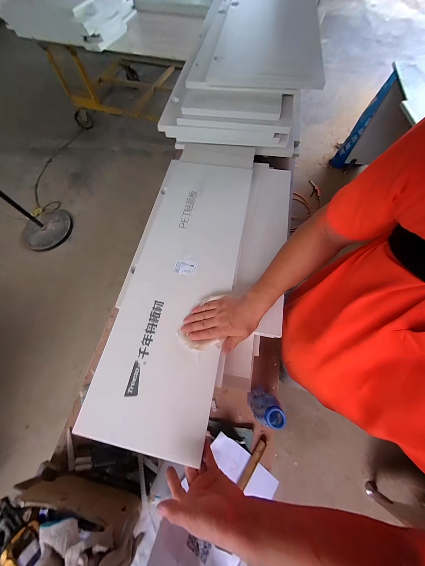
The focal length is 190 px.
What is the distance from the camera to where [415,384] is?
20.3 centimetres

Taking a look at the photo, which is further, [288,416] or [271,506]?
[288,416]

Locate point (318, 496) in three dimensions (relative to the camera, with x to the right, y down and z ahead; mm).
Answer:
(585, 1178, 1069)

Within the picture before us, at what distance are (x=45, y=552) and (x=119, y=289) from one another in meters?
1.314

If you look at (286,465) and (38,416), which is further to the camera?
(38,416)

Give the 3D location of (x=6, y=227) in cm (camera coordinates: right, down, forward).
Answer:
(-199.6, -53.6, 188.0)

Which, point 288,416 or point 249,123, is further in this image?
point 288,416

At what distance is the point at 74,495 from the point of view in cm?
42.1

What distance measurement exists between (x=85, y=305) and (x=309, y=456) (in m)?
1.811

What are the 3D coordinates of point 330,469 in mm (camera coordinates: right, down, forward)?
(678, 1072, 1118)

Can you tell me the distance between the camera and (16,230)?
1.918 meters

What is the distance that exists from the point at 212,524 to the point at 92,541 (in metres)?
0.255

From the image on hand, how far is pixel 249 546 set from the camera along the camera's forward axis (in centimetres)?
26.9

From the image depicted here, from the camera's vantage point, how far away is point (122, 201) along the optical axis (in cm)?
194.8

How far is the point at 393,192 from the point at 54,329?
202.9 cm

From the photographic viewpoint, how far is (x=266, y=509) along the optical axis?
30.4 centimetres

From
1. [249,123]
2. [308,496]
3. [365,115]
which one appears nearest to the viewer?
[249,123]

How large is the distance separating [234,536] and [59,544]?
0.324 m

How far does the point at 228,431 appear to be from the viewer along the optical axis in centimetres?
54.5

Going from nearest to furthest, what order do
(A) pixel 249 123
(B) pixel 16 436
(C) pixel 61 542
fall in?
(C) pixel 61 542 → (A) pixel 249 123 → (B) pixel 16 436

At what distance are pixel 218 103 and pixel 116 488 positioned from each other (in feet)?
3.738

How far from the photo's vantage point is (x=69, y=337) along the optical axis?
4.877 feet

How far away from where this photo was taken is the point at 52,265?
165.4cm
